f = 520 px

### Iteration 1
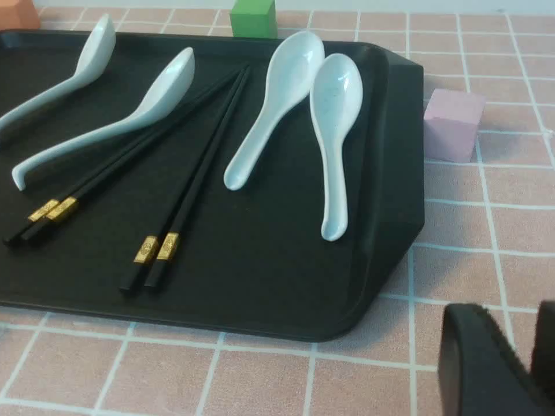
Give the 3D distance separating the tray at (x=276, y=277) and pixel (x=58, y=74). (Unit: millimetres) I get 322 mm.
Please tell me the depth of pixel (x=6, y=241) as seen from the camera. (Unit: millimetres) Estimated at 341 mm.
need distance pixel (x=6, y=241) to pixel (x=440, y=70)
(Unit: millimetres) Around 369 mm, point to point.

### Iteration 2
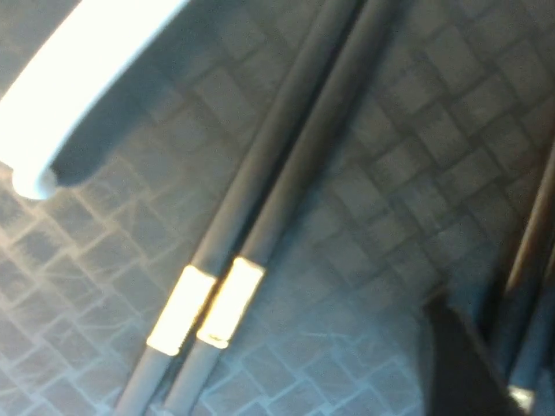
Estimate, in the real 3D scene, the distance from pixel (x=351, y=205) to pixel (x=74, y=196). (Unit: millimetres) About 57 mm apart.
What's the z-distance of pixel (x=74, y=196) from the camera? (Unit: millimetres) I'd say 109 mm.
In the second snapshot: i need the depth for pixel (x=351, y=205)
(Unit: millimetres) Around 108 mm.
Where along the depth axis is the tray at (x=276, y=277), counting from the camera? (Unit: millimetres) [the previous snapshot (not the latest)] It's about 307 mm away.
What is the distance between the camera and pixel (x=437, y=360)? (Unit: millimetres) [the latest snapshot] 90 mm from the camera.
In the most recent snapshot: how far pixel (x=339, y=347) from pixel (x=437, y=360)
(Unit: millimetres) I get 30 mm.
